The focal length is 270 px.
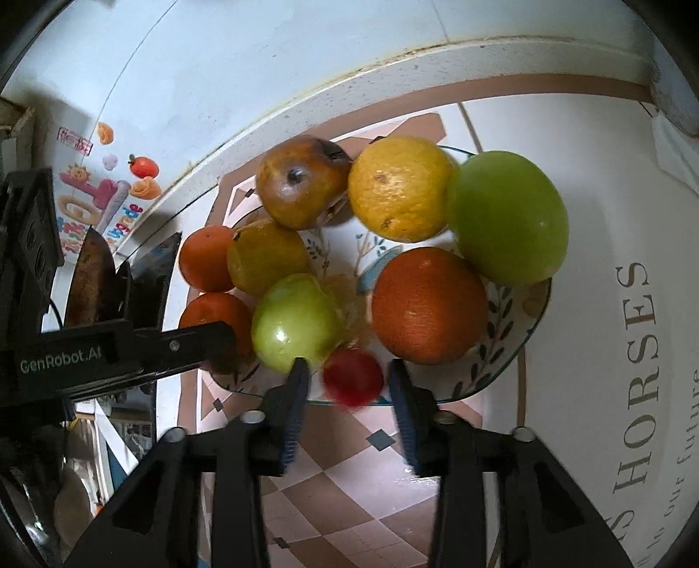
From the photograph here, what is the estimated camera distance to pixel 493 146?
15.7 centimetres

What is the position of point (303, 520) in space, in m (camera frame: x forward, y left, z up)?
(0.150, 0.033, -0.170)

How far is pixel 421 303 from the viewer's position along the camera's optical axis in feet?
0.320

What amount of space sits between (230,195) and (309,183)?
0.236 m

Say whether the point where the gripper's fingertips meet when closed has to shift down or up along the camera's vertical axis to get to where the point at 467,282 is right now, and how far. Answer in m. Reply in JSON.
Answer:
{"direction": "up", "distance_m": 0.042}

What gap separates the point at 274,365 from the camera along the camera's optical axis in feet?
0.473

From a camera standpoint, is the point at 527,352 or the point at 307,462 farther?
the point at 307,462

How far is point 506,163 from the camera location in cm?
8.0

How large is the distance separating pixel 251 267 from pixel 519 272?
0.144 m

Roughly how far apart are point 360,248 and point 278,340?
0.277 ft

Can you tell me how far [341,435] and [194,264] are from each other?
165 mm

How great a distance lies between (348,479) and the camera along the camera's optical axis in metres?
0.146

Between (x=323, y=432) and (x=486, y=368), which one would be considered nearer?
(x=486, y=368)

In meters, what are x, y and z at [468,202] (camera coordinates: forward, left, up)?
(0.088, -0.044, 0.034)

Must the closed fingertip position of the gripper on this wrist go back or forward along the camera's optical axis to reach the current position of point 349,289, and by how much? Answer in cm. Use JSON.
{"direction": "forward", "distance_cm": 4.7}

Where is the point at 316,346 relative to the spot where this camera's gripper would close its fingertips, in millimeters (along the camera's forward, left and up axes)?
(7, 17, 11)

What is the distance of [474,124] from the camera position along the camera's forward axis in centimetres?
16.9

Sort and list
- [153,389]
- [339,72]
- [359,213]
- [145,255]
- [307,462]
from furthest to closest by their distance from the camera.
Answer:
1. [145,255]
2. [153,389]
3. [339,72]
4. [307,462]
5. [359,213]

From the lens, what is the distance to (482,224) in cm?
8.5

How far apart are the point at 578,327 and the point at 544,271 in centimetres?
6.7

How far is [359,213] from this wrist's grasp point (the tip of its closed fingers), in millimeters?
79

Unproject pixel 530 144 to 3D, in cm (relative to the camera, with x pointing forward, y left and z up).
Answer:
(14.2, -13.6, 11.3)

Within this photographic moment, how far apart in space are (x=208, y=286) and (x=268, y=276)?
0.065m

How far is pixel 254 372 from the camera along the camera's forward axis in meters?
0.187

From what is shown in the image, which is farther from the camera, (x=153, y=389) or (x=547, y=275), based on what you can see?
(x=153, y=389)

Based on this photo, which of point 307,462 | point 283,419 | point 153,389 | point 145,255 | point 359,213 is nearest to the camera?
point 283,419

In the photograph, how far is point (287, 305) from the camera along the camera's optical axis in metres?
0.135
